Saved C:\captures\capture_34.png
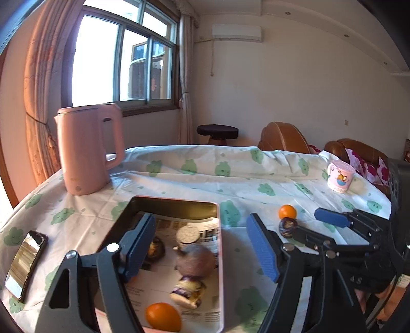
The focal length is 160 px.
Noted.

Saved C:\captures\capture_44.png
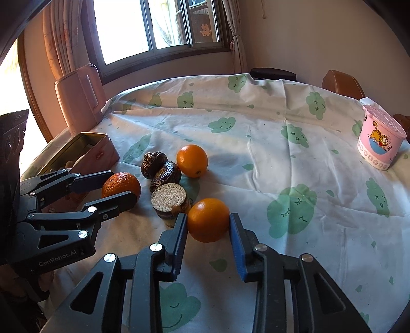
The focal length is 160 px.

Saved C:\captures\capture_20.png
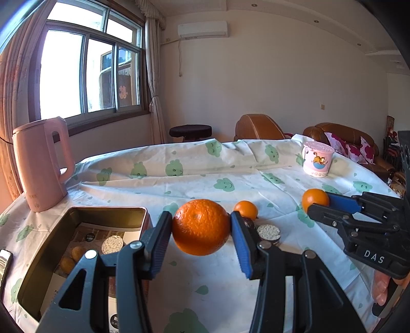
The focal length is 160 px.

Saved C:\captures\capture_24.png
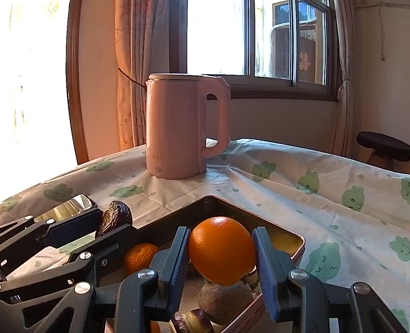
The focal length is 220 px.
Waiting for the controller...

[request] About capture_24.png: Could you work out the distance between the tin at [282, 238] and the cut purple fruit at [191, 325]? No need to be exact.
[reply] 14 centimetres
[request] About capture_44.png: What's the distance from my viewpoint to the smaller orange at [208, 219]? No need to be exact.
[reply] 11 centimetres
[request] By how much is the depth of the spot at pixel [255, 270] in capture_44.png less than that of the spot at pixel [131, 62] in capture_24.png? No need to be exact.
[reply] 81 centimetres
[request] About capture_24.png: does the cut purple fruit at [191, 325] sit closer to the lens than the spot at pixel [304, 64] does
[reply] Yep
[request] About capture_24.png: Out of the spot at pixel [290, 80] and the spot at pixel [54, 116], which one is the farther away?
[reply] The spot at pixel [290, 80]
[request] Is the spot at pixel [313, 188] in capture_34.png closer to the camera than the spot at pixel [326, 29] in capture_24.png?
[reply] Yep
